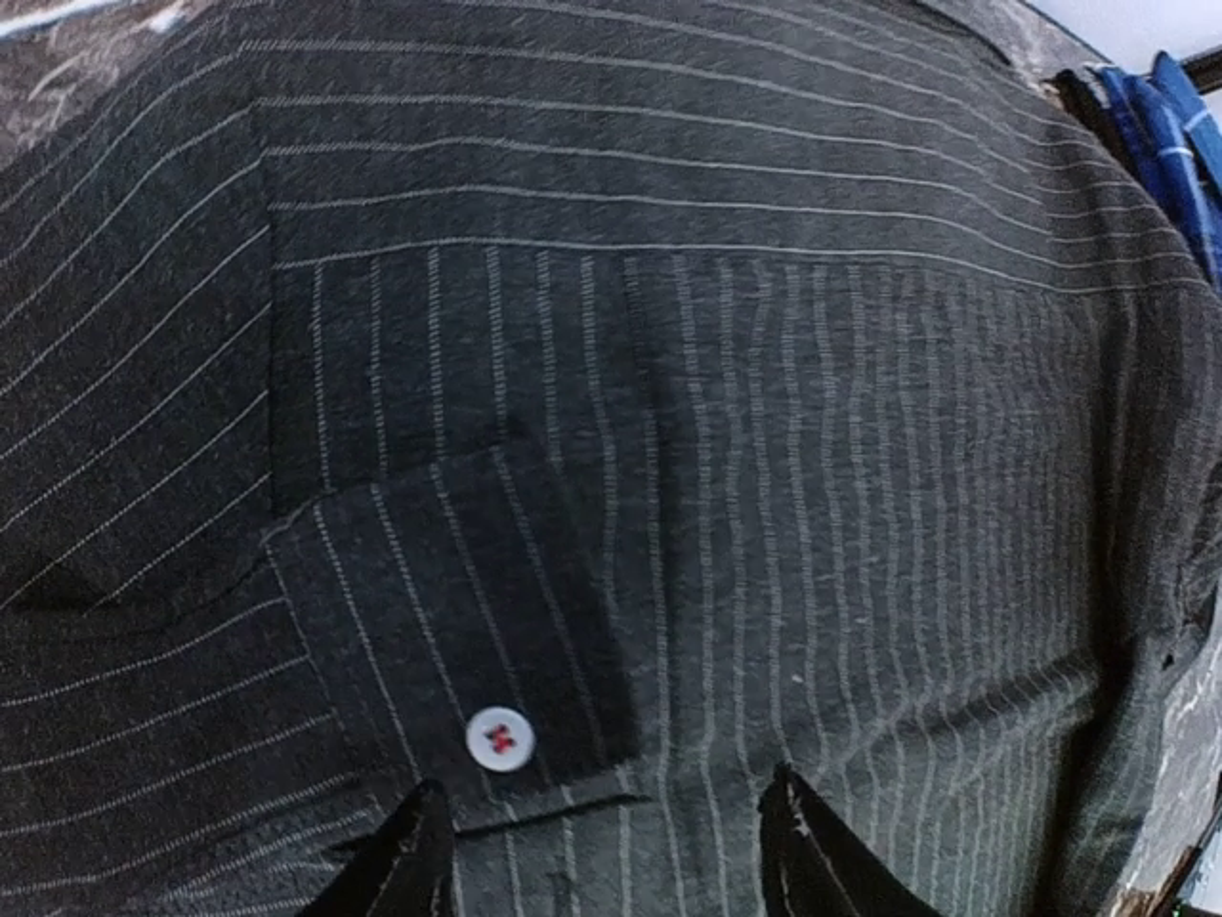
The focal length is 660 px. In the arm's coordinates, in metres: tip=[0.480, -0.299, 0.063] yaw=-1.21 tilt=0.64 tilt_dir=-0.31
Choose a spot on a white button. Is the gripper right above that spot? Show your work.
White button: pixel (501, 736)
Spot straight below the gripper: (520, 725)
Offset right in the picture ≈ -0.005 m
Offset up in the picture ≈ -0.002 m
Picture right, in the arm's axes = (cos(yaw), sin(yaw)) = (cos(-1.21), sin(-1.21)) = (0.353, -0.936)
Picture up, in the arm's axes = (-sin(yaw), cos(yaw)) = (0.936, 0.353)
Move = offset right × picture right + offset up × picture up = -0.005 × (0.353, -0.936) + (-0.002) × (0.936, 0.353) = (-0.004, 0.004) m
Target = tip + move = (0.480, -0.299) + (-0.004, 0.004) = (0.476, -0.295) m
Distance to move = √((-0.004)² + 0.004²) = 0.006 m
Lined up (within 0.02 m)? 0.006 < 0.02, so yes
